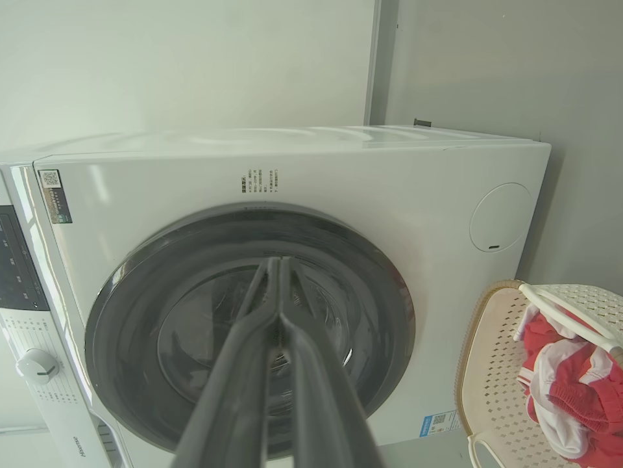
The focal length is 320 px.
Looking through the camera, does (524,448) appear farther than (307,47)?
No

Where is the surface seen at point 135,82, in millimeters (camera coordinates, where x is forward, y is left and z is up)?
(871, 477, 410)

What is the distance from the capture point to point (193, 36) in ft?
2.820

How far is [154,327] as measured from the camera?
448 millimetres

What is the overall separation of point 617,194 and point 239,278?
20.13 inches

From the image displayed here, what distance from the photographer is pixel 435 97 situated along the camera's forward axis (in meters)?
0.806

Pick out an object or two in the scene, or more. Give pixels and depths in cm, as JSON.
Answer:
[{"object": "QR sticker", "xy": [55, 195], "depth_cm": 37.3}]

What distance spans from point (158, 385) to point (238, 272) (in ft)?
0.760

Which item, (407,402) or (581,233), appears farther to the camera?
(407,402)

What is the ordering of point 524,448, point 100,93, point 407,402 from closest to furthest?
point 524,448 < point 407,402 < point 100,93

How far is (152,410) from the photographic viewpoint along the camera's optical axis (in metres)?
0.476

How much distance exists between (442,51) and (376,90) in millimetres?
268

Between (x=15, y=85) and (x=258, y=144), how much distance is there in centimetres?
83.8

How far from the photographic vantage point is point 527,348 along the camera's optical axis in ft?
1.521

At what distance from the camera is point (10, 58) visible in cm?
79.4

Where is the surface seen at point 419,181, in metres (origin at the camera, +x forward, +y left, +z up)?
(0.450, -0.147, 0.070)

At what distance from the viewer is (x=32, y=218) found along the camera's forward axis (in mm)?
383

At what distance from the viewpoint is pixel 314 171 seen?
42.2cm
